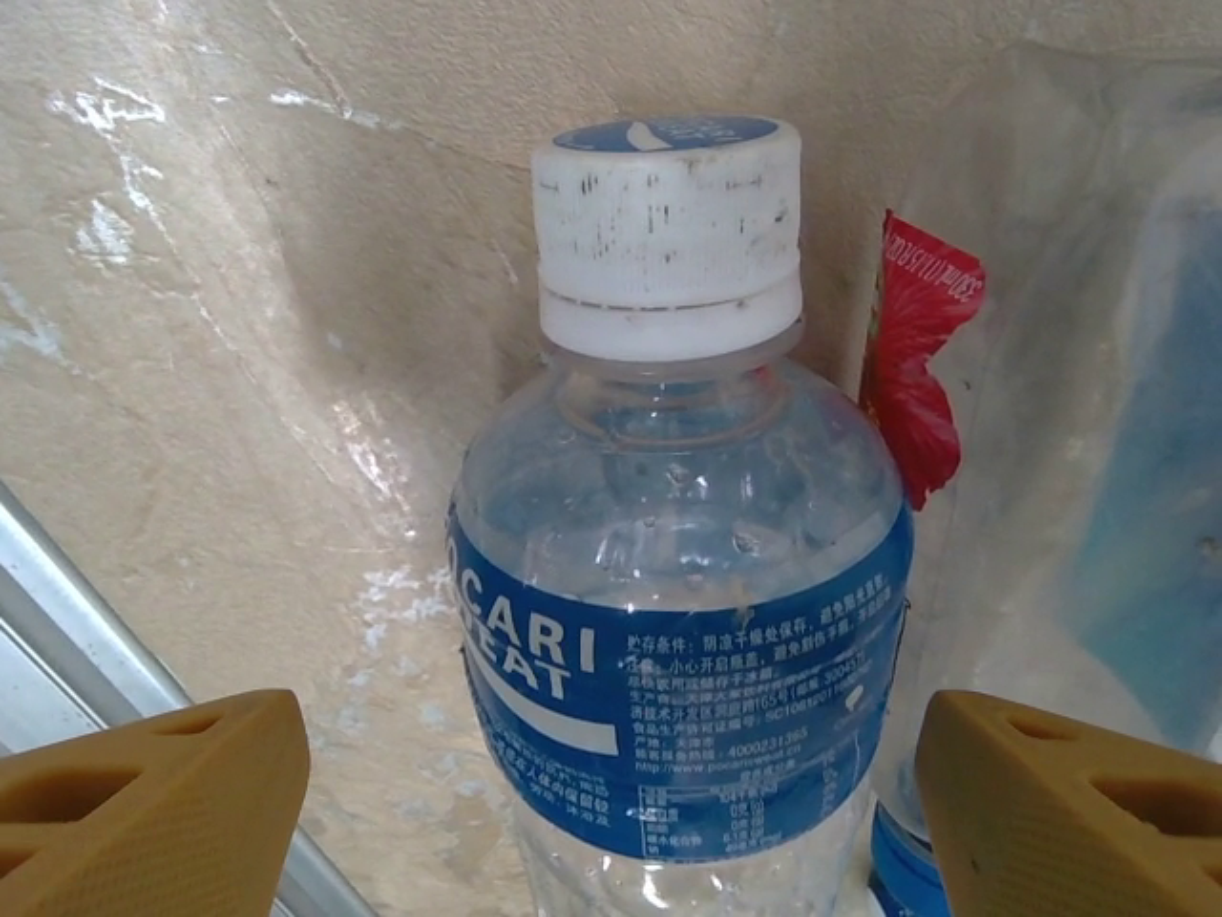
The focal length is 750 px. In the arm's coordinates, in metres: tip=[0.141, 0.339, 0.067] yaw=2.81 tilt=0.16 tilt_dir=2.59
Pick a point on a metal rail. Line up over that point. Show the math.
Metal rail: at (77, 612)
Spot straight below the gripper: (612, 725)
Offset right in the image ≈ -0.096 m
Offset up in the image ≈ -0.020 m, after correcting for the viewing angle (in raw pixels, the point is above the landing spot)
Image right, in the arm's axes = (cos(yaw), sin(yaw)) = (cos(2.81), sin(2.81)) = (-0.946, 0.326)
Image up, in the arm's axes = (-sin(yaw), cos(yaw)) = (-0.326, -0.946)
Move = offset right × image right + offset up × image up = -0.096 × (-0.946, 0.326) + (-0.020) × (-0.326, -0.946) = (0.097, -0.012) m
Target = tip + move = (0.141, 0.339) + (0.097, -0.012) = (0.238, 0.327) m
Distance to move = √(0.097² + (-0.012)²) = 0.098 m
Already lined up (within 0.02 m)? 0.098 ≥ 0.02, so no
